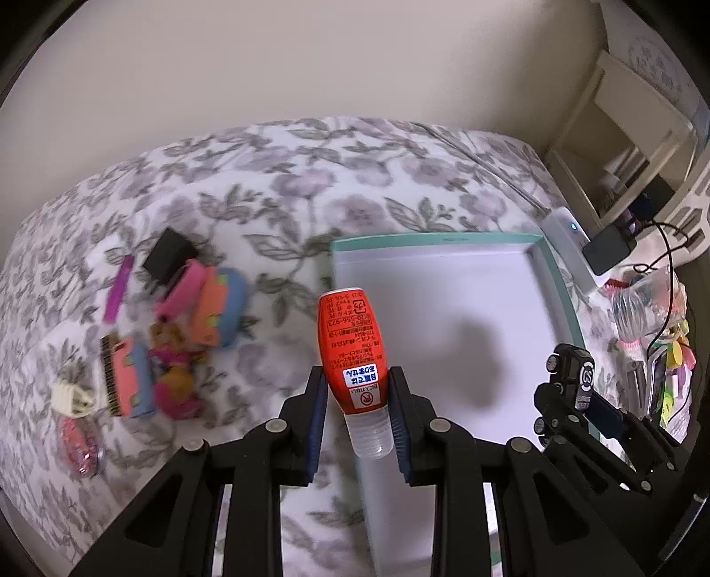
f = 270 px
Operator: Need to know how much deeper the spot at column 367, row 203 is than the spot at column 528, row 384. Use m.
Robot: 0.067 m
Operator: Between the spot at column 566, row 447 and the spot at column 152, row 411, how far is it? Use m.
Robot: 0.287 m
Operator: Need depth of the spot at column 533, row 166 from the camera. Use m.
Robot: 0.343 m
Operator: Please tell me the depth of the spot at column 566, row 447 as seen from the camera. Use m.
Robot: 0.077 m
